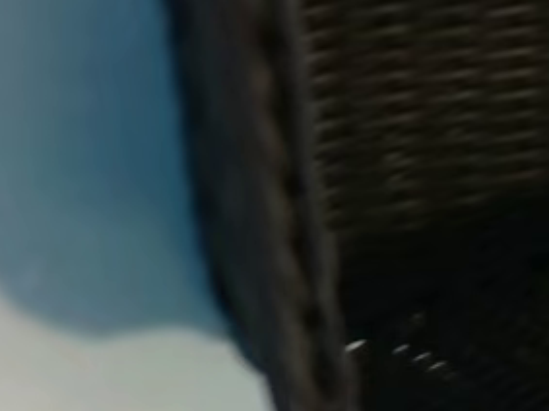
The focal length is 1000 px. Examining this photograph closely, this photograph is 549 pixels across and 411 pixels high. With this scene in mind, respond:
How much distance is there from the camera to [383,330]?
0.233 meters

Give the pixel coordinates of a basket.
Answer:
(309,285)

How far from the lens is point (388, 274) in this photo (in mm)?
234

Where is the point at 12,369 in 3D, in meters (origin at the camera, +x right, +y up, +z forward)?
(-0.057, -0.036, 0.225)

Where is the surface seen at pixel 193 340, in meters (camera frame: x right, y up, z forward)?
(-0.019, -0.032, 0.241)

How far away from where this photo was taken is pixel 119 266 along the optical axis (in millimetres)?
230

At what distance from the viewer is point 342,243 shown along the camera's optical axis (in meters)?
0.230

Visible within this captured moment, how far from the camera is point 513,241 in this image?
9.79 inches

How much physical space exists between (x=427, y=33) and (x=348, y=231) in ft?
0.160

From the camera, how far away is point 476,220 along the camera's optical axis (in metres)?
0.243

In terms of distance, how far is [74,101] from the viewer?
220 mm

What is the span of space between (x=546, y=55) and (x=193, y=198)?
0.093 metres

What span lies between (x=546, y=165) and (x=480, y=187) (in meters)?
0.021

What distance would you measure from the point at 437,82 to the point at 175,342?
8.7 centimetres

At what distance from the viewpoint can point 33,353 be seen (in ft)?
0.743
